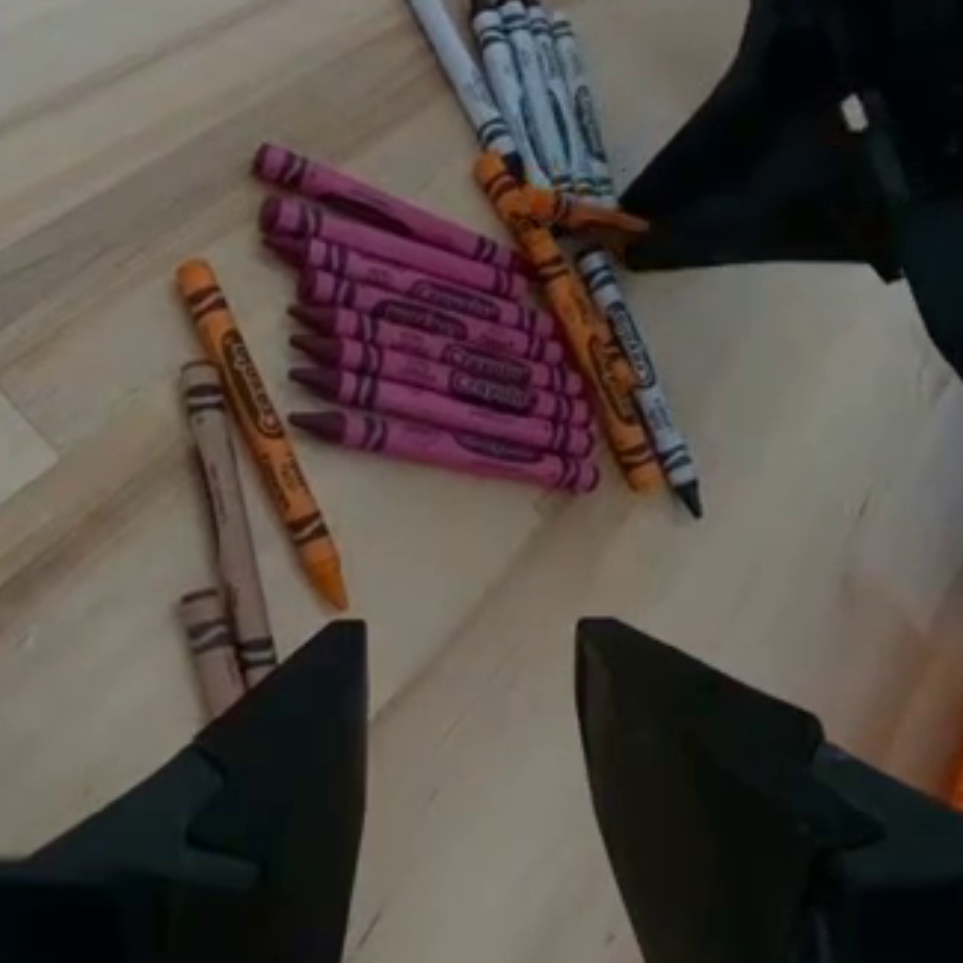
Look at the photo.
Prompt: From the camera's view, which side of the orange crayon at [588, 339] should I push, left or right, to slide it toward the brown crayon at [205, 407]?
Response: Right.

Prompt: Putting the orange crayon at [588, 339] into the spot the brown crayon at [205, 407] currently occupies means moving it which way in the image, left or right?
Response: Left.

